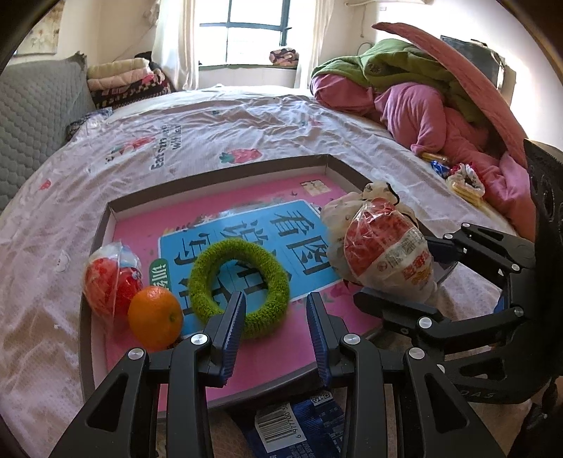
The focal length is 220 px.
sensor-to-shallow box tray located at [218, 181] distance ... 25.1 cm.
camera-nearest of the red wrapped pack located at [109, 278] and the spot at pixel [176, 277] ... The red wrapped pack located at [109, 278].
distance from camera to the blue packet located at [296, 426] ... 8.0 cm.
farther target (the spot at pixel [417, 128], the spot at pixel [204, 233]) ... The spot at pixel [417, 128].
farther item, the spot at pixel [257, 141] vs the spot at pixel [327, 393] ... The spot at pixel [257, 141].
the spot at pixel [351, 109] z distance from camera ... 72.4 cm.
